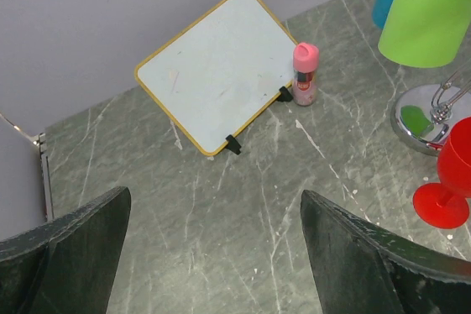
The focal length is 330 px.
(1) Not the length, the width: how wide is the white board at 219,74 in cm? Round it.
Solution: Close to 21 centimeters.
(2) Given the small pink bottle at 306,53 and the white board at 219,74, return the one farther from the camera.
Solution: The farther one is the white board.
